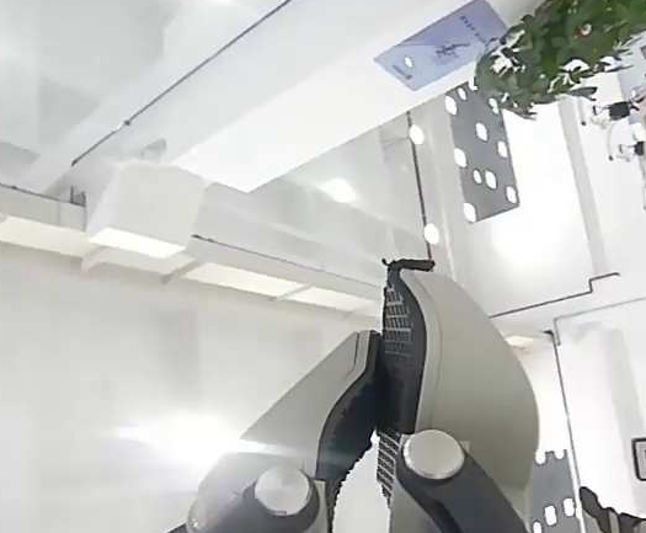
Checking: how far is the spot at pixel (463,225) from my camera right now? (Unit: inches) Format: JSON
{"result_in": 253.7}
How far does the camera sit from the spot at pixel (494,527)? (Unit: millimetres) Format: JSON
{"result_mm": 79}
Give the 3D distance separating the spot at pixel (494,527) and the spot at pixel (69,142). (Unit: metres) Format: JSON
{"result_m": 4.429}
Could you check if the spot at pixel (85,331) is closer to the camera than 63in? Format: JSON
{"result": false}
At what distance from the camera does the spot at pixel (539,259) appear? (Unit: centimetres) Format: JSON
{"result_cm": 593.1}
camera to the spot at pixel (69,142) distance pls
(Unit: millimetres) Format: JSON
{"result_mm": 4083}
